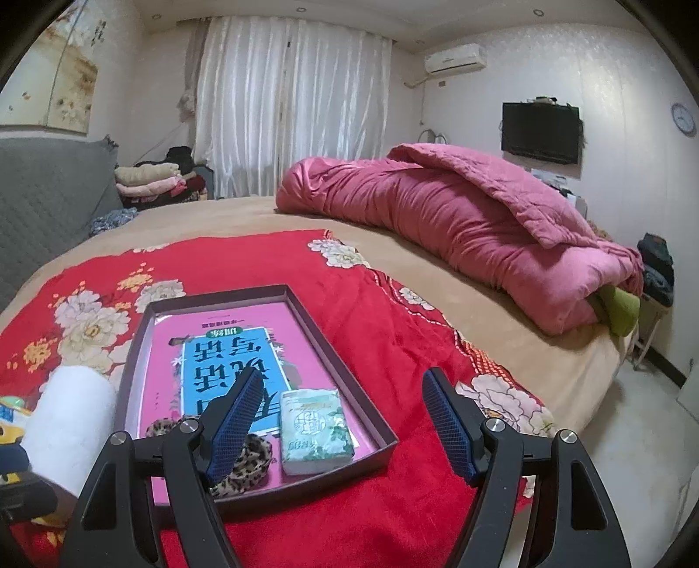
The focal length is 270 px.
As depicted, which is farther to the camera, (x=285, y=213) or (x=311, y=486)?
(x=285, y=213)

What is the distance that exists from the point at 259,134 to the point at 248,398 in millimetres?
2964

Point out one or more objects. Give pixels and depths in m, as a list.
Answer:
- tray (345, 372): 0.256 m

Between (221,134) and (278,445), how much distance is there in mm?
2888

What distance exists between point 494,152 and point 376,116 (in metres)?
1.511

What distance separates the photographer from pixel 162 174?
1.438 metres

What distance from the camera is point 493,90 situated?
1.718 metres

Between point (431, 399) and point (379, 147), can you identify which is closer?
point (431, 399)

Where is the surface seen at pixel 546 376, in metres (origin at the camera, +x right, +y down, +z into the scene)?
(0.277, 0.106, 0.282)

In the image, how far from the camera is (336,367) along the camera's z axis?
0.897 ft

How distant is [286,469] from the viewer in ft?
0.543

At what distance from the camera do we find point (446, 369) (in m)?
0.294

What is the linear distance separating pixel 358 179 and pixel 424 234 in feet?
1.422

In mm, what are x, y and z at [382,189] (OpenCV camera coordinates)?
(125, -371, 855)

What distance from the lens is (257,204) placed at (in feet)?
4.462

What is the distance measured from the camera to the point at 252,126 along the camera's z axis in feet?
7.394

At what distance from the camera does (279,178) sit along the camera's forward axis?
2655 millimetres

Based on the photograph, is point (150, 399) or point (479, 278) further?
point (479, 278)
